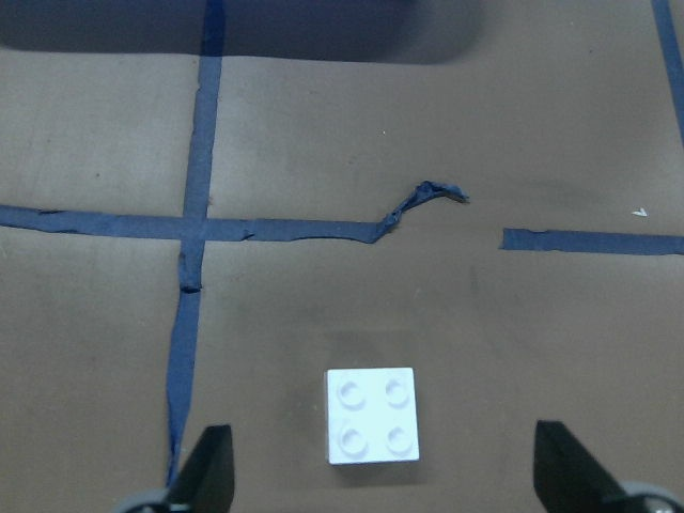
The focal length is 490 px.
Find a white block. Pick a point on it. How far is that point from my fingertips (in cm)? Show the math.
Where the fingertips would meet: pixel (381, 438), depth ≈ 16.0 cm
White block: pixel (371, 401), depth ≈ 17.9 cm
Ahead = object depth − fingertip depth = 17.9 − 16.0 = 1.9 cm
Right of the fingertips ≈ -0.2 cm
Down from the fingertips ≈ -0.6 cm
Straight-line distance = √(ahead² + right² + down²) = √(1.9² + (-0.2)² + (-0.6)²) = 2.0 cm
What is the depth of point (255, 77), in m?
0.235
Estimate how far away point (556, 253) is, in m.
0.225
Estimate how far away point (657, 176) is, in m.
0.242
